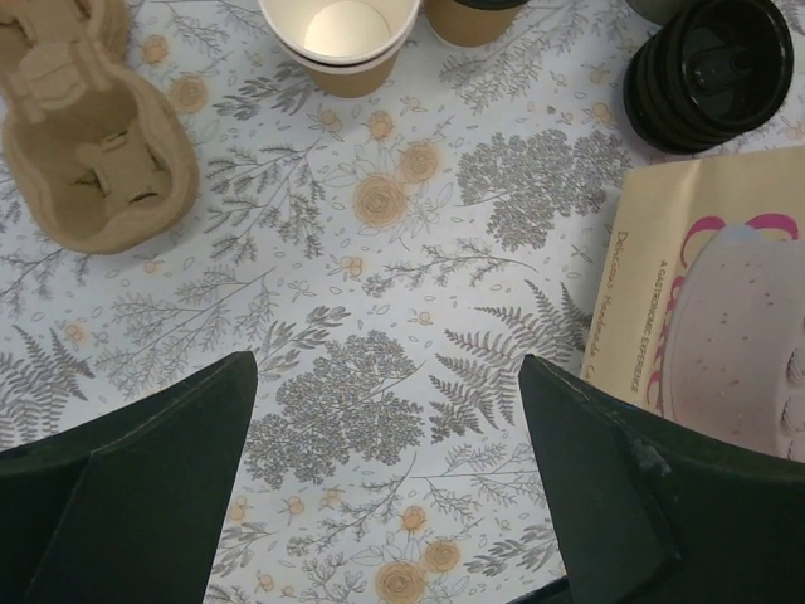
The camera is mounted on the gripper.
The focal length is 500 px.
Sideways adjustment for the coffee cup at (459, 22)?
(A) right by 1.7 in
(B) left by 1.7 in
A

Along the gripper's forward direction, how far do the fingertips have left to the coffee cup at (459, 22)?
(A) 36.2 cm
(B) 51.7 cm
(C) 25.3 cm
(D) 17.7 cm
C

